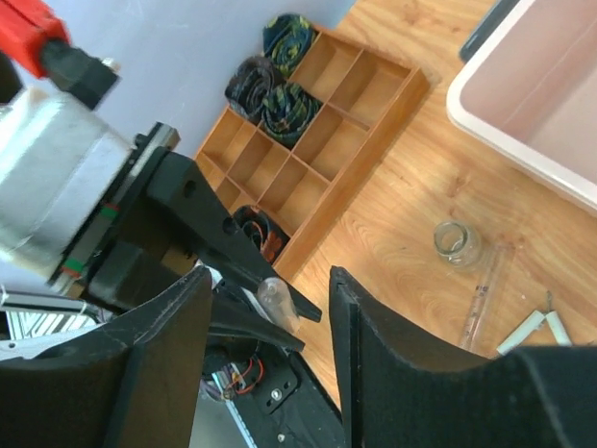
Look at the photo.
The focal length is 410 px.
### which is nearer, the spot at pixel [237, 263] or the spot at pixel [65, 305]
The spot at pixel [237, 263].

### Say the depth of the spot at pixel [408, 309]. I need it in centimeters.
47.6 centimetres.

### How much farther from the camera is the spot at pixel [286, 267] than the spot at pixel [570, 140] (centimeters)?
12.0 centimetres.

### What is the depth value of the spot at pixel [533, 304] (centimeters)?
41.1 centimetres.

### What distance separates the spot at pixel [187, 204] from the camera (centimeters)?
16.9 centimetres.

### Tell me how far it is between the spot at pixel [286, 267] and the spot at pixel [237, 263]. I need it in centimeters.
35.2 centimetres.

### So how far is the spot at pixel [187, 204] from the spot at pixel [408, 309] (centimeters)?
36.6 centimetres.

